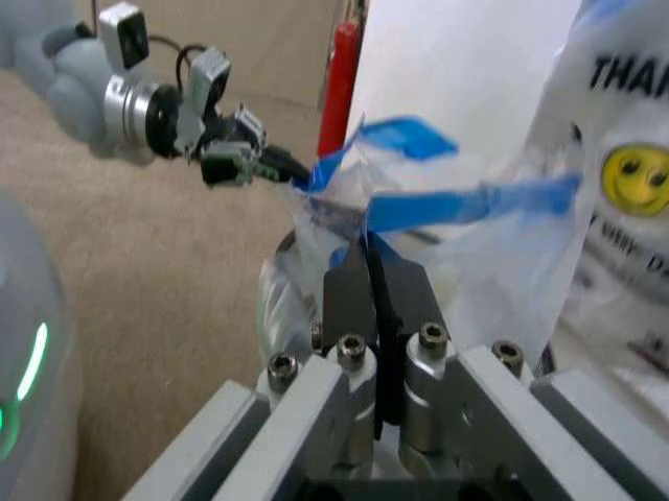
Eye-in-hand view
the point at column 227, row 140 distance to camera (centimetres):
38.6
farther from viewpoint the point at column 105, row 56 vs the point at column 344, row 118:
point at column 344, row 118
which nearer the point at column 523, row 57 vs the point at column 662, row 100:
point at column 662, row 100
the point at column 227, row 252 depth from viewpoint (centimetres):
78.9
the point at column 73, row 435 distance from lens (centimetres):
31.7
